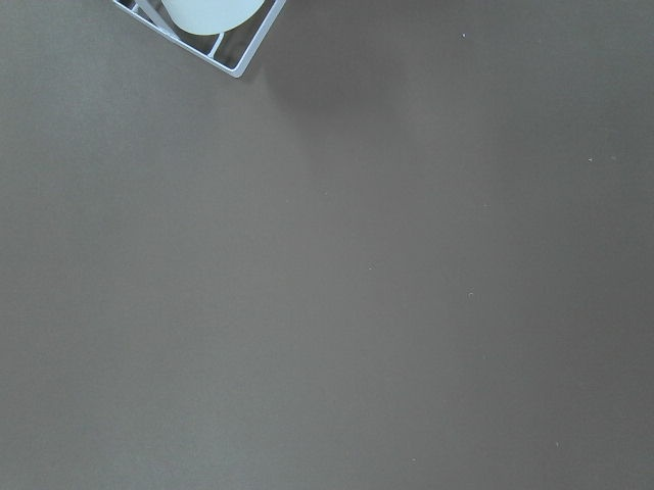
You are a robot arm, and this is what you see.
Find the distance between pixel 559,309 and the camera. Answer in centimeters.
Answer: It's 37.4 cm away.
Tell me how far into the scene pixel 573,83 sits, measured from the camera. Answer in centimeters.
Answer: 37.8 cm from the camera.
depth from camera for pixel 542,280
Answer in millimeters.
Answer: 376 mm from the camera.
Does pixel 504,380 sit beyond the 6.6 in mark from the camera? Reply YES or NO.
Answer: YES.
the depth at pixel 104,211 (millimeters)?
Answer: Depth: 408 mm.
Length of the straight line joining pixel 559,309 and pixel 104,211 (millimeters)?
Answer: Roughly 384 mm in a straight line.
